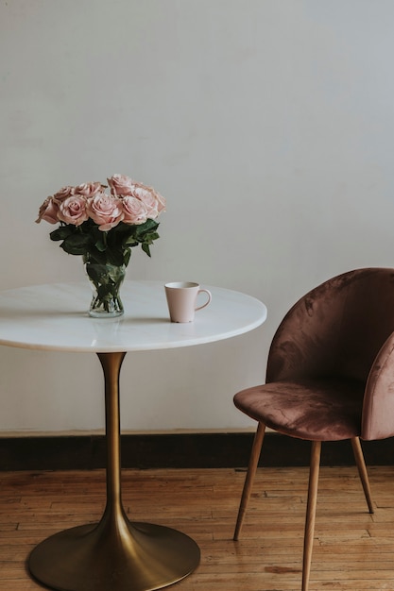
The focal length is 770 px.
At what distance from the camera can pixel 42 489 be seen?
2785 mm

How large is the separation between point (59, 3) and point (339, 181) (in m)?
1.19

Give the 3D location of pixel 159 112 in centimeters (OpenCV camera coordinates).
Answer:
(-14, -66, 276)

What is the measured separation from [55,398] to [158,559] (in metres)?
0.89

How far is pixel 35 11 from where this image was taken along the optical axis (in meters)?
2.68

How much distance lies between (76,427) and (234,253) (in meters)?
0.90

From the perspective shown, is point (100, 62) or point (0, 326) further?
point (100, 62)

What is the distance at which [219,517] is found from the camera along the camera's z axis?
8.45 ft

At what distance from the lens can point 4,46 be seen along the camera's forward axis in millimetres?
2695

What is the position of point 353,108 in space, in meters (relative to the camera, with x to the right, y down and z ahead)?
(0.57, -0.68, 2.79)

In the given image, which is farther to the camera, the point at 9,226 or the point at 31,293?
the point at 9,226

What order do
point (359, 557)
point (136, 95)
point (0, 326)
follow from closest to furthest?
1. point (0, 326)
2. point (359, 557)
3. point (136, 95)

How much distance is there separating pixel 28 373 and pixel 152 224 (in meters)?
1.11

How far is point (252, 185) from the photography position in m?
2.83

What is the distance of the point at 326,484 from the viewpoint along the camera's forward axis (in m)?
2.83

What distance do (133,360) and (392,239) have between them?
3.55 ft

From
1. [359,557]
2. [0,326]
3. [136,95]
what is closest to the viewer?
[0,326]

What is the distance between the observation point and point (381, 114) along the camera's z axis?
279 centimetres

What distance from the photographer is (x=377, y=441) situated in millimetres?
2973

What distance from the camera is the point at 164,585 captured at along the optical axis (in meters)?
2.15

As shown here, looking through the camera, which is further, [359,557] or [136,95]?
[136,95]

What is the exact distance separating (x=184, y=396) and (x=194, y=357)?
16 centimetres

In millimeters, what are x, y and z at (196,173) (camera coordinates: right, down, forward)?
(-3, -448, 2809)
